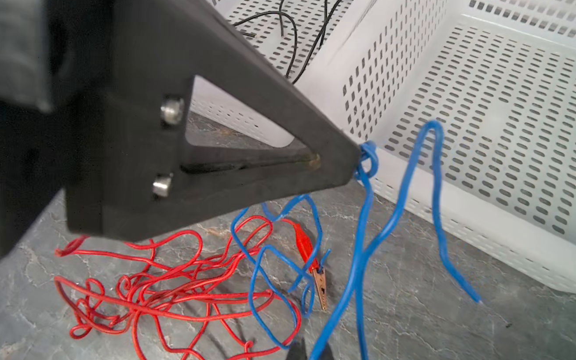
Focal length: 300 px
Find the depth of the spot at x=499, y=32. A rough figure will do. Tell me briefly.
Answer: The spot at x=499, y=32 has a depth from the camera of 0.36 m.
From this vantage point, how far off is the spot at x=280, y=172? A rough figure will do. Tell me briefly.
Answer: Relative to the camera, the spot at x=280, y=172 sits at a depth of 0.10 m.
Is it the case that the spot at x=410, y=31 is closer to the camera than the spot at x=102, y=154?
Answer: no
What's the camera's distance to the spot at x=221, y=81? A rough figure will do. Tell me briefly.
Answer: From the lens, the spot at x=221, y=81 is about 0.08 m away.
If you measured straight from the spot at x=243, y=359 to the spot at x=102, y=154 with a ruler, what would you get? A rough figure will do. Tell me briefly.
Answer: distance from the spot at x=243, y=359 to the spot at x=102, y=154 is roughly 0.21 m
How far does the spot at x=243, y=359 lie from the point of view of this shot? A rough figure will do. Tell me briefly.
Answer: The camera is separated from the spot at x=243, y=359 by 0.23 m.
What's the camera's distance to the spot at x=500, y=300? A rough figure will do. Tell me briefly.
Answer: In this image, the depth of the spot at x=500, y=300 is roughly 0.22 m.
